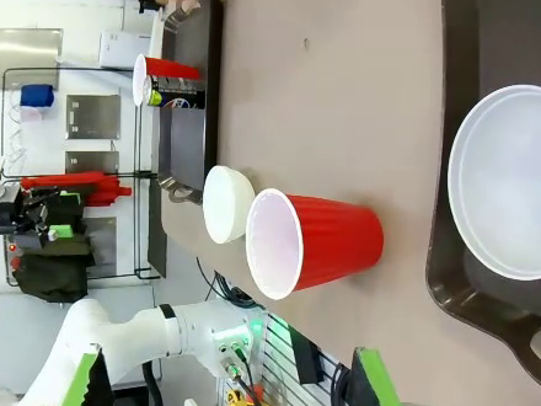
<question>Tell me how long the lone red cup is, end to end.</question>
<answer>13.0 centimeters</answer>
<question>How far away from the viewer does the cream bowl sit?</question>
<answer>61.0 centimeters</answer>
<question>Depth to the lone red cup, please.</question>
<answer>35.3 centimeters</answer>
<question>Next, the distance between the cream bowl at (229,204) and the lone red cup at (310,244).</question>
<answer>26.8 centimeters</answer>
